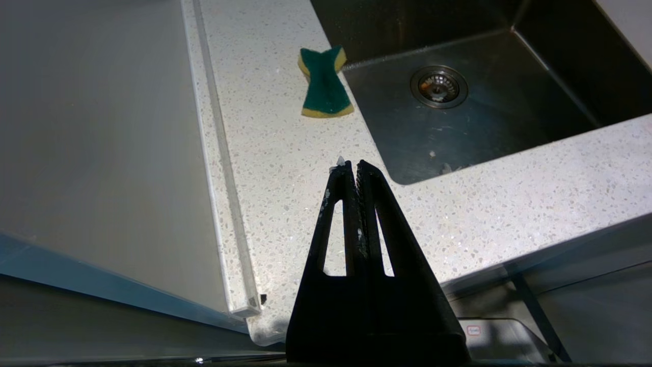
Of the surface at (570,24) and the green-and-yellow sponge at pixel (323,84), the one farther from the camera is the surface at (570,24).
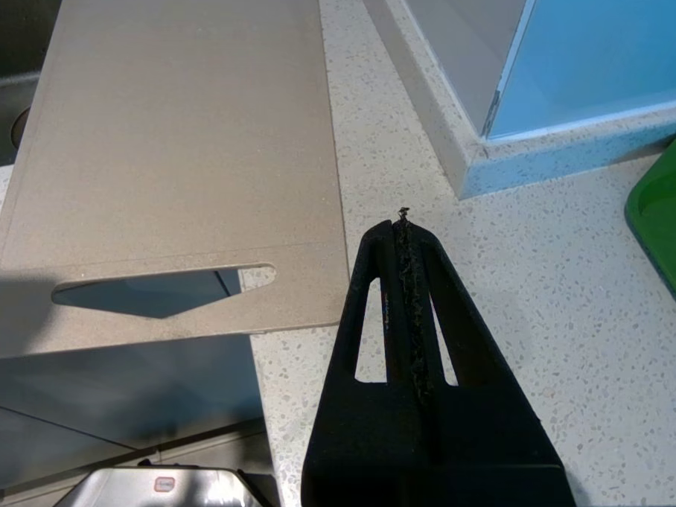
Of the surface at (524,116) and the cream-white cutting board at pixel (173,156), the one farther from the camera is the cream-white cutting board at pixel (173,156).
